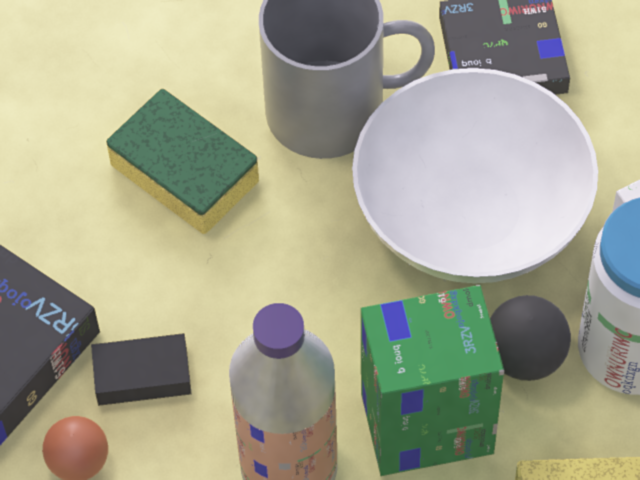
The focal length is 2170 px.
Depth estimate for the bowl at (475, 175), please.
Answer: 5 feet
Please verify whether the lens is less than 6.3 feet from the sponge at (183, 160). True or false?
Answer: True
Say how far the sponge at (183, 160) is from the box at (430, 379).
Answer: 1 foot
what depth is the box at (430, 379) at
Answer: 4 feet
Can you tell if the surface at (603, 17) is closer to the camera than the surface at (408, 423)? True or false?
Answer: False
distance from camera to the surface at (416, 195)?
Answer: 5 feet
